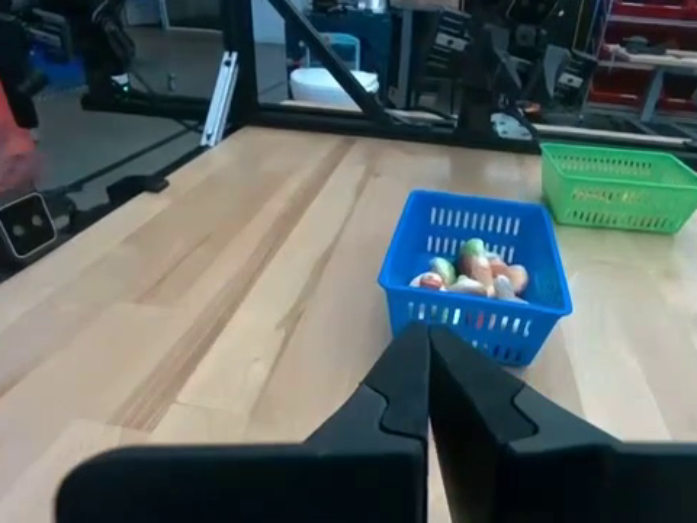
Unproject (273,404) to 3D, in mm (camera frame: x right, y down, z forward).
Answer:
(-42, 82, 274)

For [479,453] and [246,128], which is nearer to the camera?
[479,453]

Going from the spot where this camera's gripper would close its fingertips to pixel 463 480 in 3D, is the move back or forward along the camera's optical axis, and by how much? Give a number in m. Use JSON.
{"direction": "back", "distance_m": 0.037}

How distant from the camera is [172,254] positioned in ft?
1.355

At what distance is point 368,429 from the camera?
0.200 feet

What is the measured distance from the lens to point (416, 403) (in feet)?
0.225

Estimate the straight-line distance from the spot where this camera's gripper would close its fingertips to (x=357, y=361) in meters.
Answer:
0.202

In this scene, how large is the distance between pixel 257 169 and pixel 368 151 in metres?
0.161

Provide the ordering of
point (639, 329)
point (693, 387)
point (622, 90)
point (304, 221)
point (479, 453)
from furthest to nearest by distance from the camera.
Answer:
point (622, 90), point (304, 221), point (639, 329), point (693, 387), point (479, 453)

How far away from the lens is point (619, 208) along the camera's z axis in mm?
451

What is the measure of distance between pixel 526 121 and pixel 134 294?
59.0cm

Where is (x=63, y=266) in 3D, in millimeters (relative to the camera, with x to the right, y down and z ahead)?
(-229, 4, 394)

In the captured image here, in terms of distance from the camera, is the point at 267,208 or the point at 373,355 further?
the point at 267,208

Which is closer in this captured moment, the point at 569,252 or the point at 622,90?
the point at 569,252

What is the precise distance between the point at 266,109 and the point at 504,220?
0.504 metres

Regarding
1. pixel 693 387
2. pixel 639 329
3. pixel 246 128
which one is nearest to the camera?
pixel 693 387

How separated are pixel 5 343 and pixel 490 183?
0.495 meters

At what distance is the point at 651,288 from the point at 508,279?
0.145 meters

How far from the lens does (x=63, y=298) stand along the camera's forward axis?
357mm

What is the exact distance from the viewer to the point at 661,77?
2751 mm

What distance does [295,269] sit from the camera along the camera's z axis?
1.301 feet

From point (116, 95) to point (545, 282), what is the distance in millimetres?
750

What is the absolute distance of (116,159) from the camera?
113.21 inches

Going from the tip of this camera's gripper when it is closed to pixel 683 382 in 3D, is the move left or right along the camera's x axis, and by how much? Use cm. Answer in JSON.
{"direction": "right", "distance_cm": 20.0}

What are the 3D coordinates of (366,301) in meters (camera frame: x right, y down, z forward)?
(0.014, 0.030, 0.360)

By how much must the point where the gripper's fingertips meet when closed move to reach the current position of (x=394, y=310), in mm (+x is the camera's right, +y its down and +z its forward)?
(10, 11, 182)

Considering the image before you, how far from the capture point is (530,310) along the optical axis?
0.260 meters
